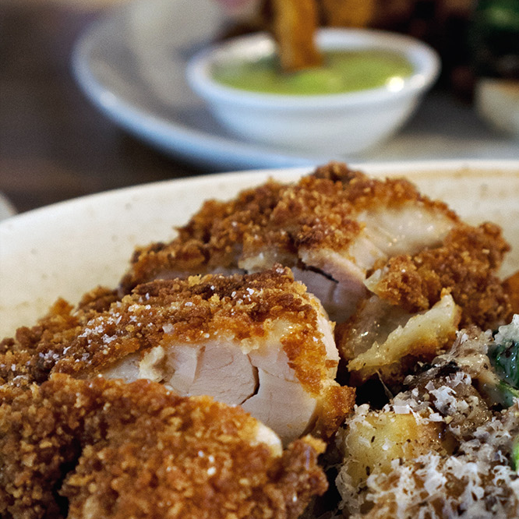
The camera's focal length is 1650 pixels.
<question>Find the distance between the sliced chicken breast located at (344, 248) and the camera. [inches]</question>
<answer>Maybe 12.5 inches.</answer>
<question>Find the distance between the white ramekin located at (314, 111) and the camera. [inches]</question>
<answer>Maybe 18.5 inches.</answer>
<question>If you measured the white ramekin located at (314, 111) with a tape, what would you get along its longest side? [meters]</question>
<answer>0.068 meters or so.</answer>
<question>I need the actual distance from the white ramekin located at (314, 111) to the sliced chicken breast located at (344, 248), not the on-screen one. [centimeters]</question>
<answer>~16.0 centimeters</answer>
